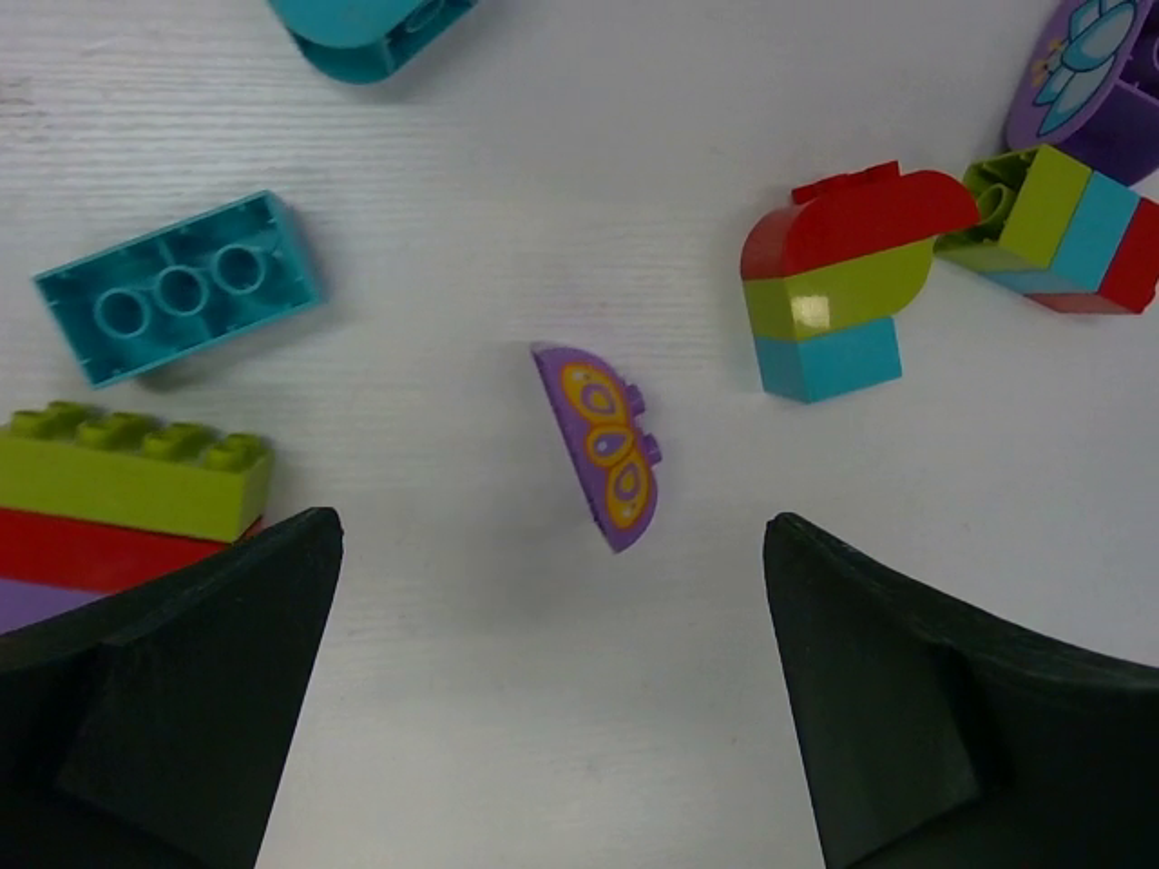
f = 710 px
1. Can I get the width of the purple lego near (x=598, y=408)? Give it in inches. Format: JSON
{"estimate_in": 0.8}
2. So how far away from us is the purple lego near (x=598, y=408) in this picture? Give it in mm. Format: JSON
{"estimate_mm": 198}
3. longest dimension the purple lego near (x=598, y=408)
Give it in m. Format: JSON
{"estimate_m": 0.056}
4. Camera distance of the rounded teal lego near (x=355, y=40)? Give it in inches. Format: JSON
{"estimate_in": 6.7}
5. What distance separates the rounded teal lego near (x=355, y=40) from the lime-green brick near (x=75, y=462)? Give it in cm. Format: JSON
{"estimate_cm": 12.7}
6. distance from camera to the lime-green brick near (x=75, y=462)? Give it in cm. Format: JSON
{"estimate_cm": 17.9}
